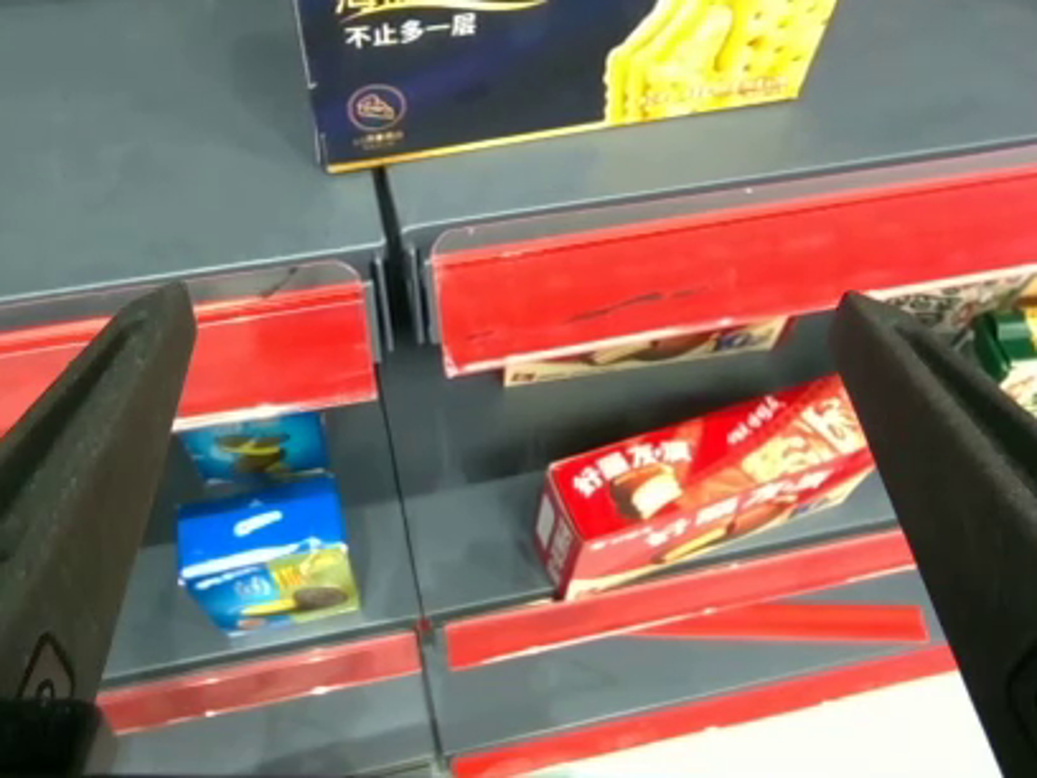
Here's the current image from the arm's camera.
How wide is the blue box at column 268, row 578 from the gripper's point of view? 3.7 inches
